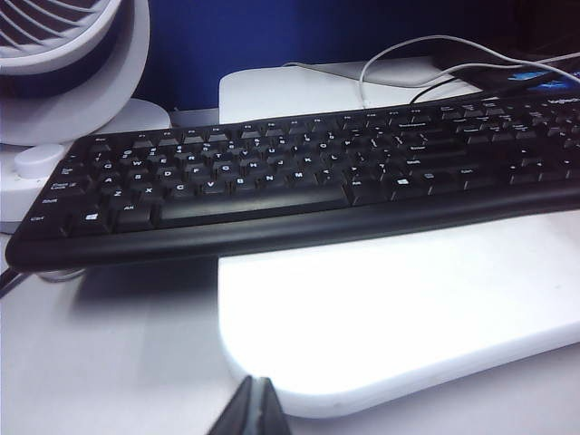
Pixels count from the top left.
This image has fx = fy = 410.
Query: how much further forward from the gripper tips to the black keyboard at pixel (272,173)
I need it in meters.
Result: 0.19 meters.
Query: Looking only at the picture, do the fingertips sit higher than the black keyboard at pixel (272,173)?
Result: No.
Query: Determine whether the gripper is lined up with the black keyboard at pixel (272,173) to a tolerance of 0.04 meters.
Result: Yes.
